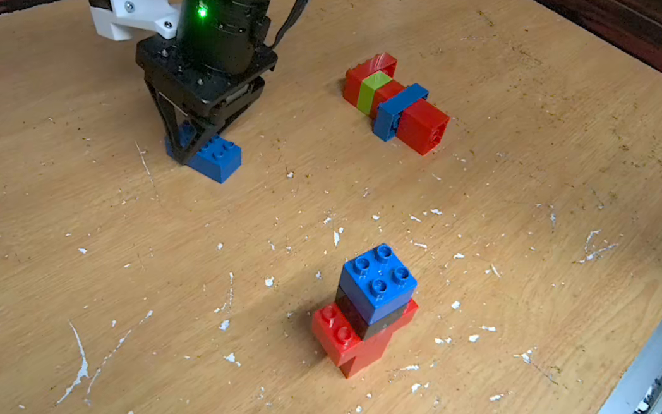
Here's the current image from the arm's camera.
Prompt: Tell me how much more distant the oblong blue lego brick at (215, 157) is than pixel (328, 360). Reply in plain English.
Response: Measured from the camera, the oblong blue lego brick at (215, 157) sits behind pixel (328, 360) by 84 mm.

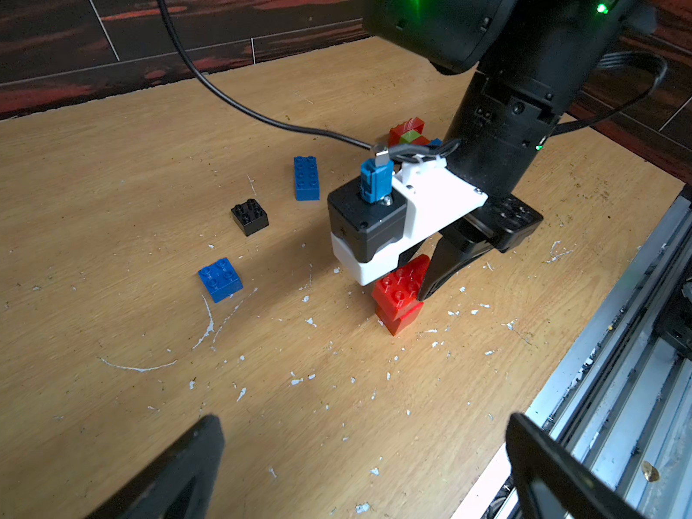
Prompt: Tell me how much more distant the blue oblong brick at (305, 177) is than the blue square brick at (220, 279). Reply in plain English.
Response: Measured from the camera, the blue oblong brick at (305, 177) sits behind the blue square brick at (220, 279) by 94 mm.

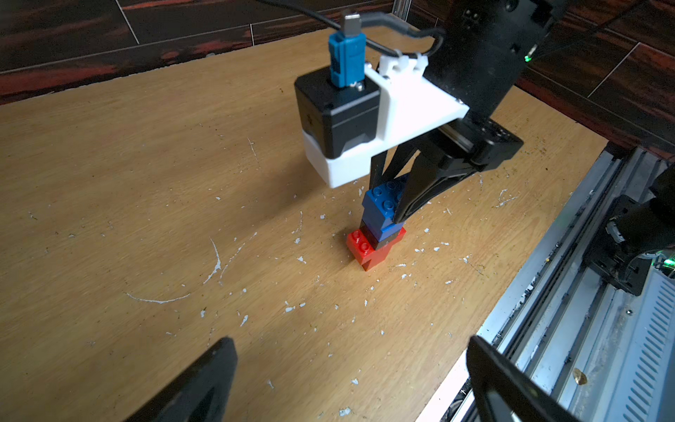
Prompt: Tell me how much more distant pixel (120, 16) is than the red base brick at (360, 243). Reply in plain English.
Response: Measured from the camera, pixel (120, 16) sits behind the red base brick at (360, 243) by 142 mm.

